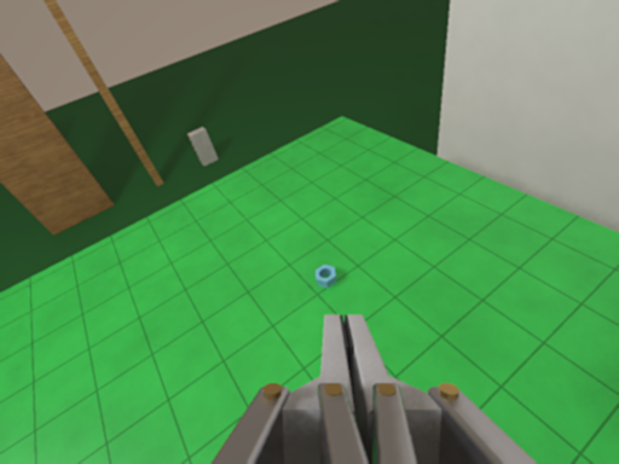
Q: How much distance lies between the spot at pixel (61, 12) and the nut @ (325, 280), point to point, in m? Tell me briefly.
A: Looks like 1.860 meters.
Q: Is the gap between the camera and the spot at pixel (77, 347) smaller than 0.2 meters?
A: No
Q: Check if the spot at pixel (447, 293) is closer to camera than the spot at pixel (0, 343).
A: Yes
